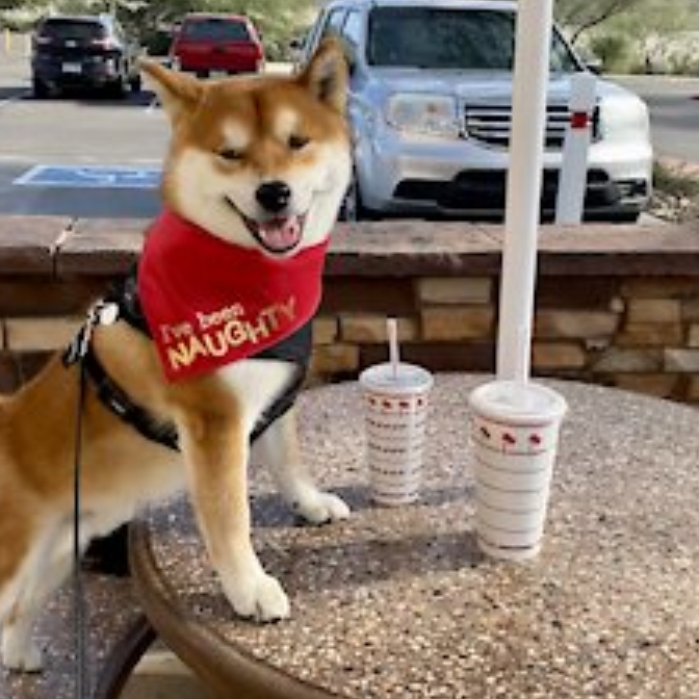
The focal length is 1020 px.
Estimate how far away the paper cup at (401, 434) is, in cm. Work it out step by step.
Endpoints: (398, 361), (397, 505)
True size ≈ 21.7 cm
Size in the image = √((398 − 397)² + (505 − 361)²) = 144 px
Depth = focal length × true size ÷ size in the image = 1020 × 21.7 ÷ 144 = 153.7 cm
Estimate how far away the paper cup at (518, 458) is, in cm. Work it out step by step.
Endpoints: (518, 380), (518, 560)
True size ≈ 24.1 cm
Size in the image = 560 − 380 = 180 px
Depth = focal length × true size ÷ size in the image = 1020 × 24.1 ÷ 180 = 136.6 cm
